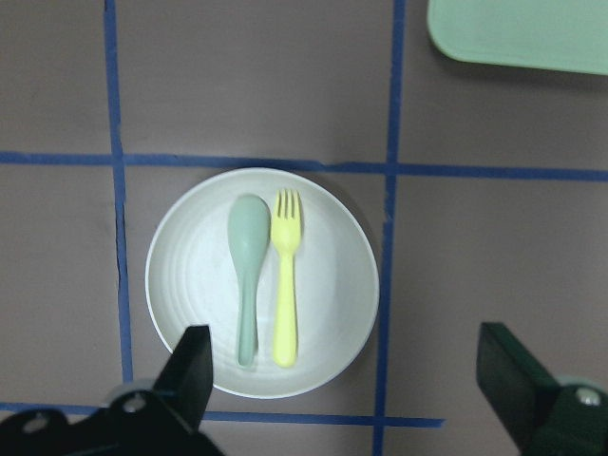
Align with the fork near [286, 227]: left or right? Answer: left
Need the left-right offset of the plate near [191, 277] wrt the fingertips. Report lengths in millimeters. Just the number. Count right as positive. Answer: -125
Along the approach vector, what's the offset from the TCP to the plate near [191, 277] in millimeters? Just the number. Answer: 230
Along the approach direction, how far must the gripper still advance to reach the fork near [286, 227] in millimeters? Just the number. Answer: 221
